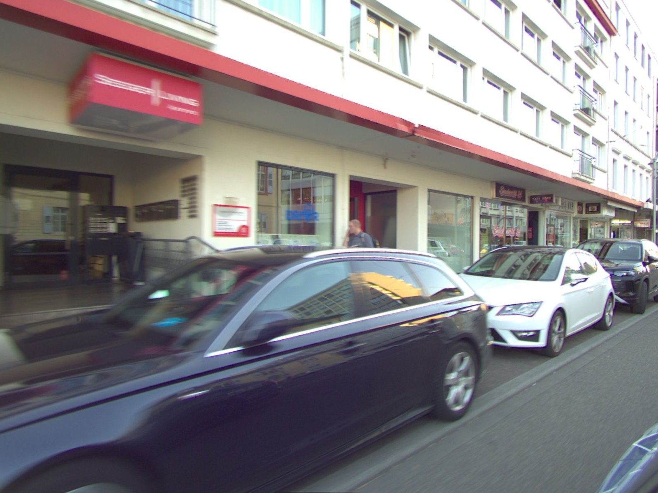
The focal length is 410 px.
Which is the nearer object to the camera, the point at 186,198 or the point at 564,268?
the point at 564,268

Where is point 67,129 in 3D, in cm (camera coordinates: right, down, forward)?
(-337, -144, 513)

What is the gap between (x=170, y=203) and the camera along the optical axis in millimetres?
7147

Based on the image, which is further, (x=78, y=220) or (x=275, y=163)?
(x=78, y=220)

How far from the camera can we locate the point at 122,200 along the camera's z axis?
29.3 ft

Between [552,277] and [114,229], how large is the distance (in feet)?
27.3

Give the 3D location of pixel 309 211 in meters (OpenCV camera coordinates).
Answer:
(-0.39, -0.68, 8.11)

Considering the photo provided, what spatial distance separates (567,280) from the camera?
5.99 meters

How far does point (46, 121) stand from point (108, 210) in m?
3.83

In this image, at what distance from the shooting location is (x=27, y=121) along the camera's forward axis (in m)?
4.84

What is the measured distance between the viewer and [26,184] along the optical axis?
12.8 m

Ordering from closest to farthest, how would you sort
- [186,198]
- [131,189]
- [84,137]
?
[84,137]
[186,198]
[131,189]

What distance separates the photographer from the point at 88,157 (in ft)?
27.8

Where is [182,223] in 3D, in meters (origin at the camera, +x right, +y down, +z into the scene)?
(-2.55, -0.39, 7.02)

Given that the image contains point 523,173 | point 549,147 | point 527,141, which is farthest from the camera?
point 549,147

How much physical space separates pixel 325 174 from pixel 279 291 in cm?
502

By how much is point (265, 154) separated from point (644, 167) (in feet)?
106

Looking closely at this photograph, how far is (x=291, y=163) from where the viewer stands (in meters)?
7.66

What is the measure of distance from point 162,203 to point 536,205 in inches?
573

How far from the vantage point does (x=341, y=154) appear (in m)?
8.56

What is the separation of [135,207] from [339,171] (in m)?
4.49

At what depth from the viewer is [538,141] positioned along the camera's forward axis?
15.9 metres

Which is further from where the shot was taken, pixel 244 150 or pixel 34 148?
pixel 34 148
